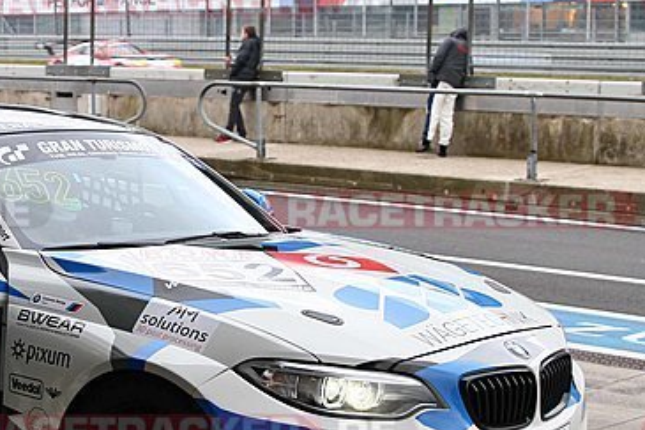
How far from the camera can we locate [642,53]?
2045cm

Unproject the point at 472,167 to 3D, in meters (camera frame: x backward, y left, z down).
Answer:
(-18.81, -1.84, -0.58)

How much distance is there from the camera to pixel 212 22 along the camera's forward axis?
2509cm

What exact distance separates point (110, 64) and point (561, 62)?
8.26 meters

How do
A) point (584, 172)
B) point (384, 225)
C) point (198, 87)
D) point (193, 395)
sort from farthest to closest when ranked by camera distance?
point (198, 87)
point (584, 172)
point (384, 225)
point (193, 395)

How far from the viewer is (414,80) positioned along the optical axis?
21.9 metres

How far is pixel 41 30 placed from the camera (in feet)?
87.6

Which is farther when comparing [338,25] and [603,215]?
[338,25]

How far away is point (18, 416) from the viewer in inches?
199

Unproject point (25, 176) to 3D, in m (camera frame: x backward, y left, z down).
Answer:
(-5.65, 1.13, -0.15)

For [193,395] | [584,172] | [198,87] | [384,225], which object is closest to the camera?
[193,395]

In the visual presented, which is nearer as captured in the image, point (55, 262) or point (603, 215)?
point (55, 262)

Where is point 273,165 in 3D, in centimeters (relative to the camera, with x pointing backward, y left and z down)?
(-1927, 63, -63)

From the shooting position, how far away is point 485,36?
841 inches

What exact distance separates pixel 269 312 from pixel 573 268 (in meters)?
7.96

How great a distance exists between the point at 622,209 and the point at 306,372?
1190 centimetres

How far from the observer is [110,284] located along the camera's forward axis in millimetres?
5051

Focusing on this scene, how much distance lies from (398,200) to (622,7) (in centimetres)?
541

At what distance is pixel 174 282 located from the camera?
16.6ft

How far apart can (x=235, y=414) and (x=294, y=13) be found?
66.1 ft

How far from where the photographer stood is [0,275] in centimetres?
523

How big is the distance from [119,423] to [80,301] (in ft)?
1.50
